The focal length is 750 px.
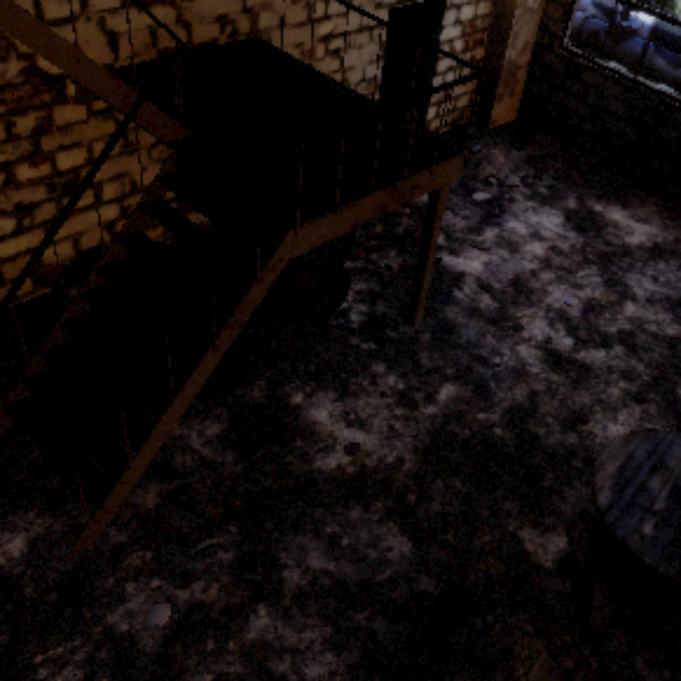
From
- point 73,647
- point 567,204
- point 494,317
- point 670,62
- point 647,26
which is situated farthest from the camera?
point 647,26

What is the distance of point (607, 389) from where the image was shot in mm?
8030

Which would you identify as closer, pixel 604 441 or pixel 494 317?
pixel 604 441

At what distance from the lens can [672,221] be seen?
10.7m

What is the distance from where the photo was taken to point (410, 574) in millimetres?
6153

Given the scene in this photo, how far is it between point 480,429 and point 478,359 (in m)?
1.05

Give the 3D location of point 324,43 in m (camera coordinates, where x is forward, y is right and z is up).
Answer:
(9.29, -0.14, 3.62)

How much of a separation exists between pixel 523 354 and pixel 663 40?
31.7ft

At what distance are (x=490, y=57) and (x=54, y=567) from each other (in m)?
9.57

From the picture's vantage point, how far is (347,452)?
705cm

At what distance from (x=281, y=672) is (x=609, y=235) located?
7561 mm

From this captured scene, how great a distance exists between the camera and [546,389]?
7961mm

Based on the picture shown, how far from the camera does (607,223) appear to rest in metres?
10.6

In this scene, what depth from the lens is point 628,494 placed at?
6034mm

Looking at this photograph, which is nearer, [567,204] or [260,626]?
[260,626]

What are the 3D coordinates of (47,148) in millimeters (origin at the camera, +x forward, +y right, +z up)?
(7563, -2726, 1821)

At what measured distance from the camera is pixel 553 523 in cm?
668

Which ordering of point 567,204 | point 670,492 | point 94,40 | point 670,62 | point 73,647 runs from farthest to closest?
point 670,62 > point 567,204 > point 94,40 > point 670,492 > point 73,647

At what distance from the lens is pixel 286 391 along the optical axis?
25.1ft

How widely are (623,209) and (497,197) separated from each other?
6.49ft

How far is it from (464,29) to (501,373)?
5827 millimetres

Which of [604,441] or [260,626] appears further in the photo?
[604,441]

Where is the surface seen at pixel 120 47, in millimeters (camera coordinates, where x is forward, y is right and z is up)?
(7504, -2041, 2785)
